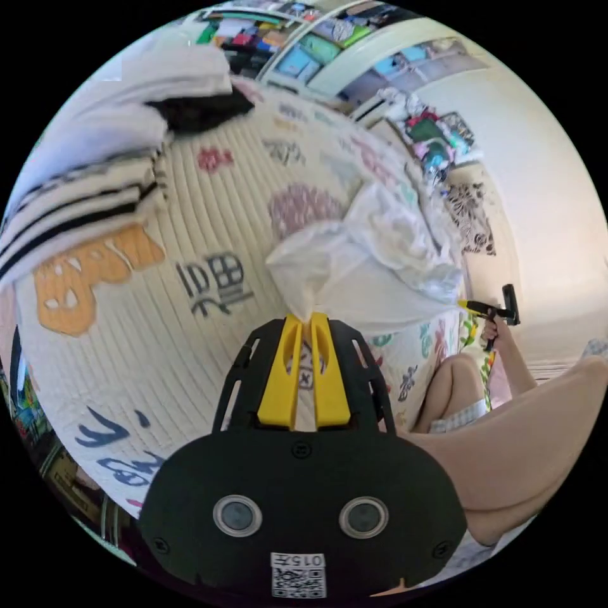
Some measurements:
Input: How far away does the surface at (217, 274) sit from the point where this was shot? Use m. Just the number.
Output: 0.189
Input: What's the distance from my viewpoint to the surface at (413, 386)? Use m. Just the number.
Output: 0.439
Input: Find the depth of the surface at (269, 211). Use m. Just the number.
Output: 0.228
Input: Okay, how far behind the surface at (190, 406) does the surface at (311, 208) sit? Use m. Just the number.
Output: 0.116
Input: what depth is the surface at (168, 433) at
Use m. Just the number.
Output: 0.130
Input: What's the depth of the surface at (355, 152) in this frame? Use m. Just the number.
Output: 0.420
